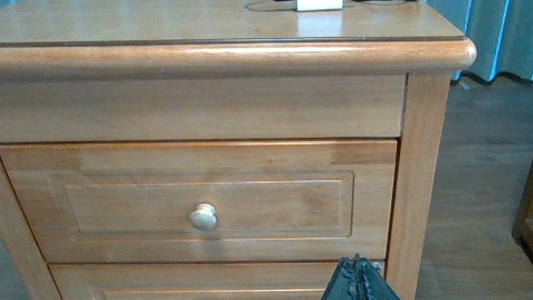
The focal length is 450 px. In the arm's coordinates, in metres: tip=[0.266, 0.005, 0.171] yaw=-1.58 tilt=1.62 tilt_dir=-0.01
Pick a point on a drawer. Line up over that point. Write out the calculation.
Drawer: pixel (200, 203)
Spot straight below the gripper: below the image
Offset right in the image: about -0.122 m
Offset up in the image: about 0.299 m
Image right, in the arm's axes = (cos(yaw), sin(yaw)) = (cos(-1.58), sin(-1.58)) = (-0.009, -1.000)
Image up, in the arm's axes = (-sin(yaw), cos(yaw)) = (1.000, -0.009)
Move = offset right * image right + offset up * image up = -0.122 * (-0.009, -1.000) + 0.299 * (1.000, -0.009) = (0.300, 0.119) m
Target = tip + move = (0.266, 0.005) + (0.300, 0.119) = (0.566, 0.124) m
Length of the move = sqrt(0.300^2 + 0.119^2) = 0.323 m
Lined up before moving (within 0.02 m)? 0.323 >= 0.02, so no
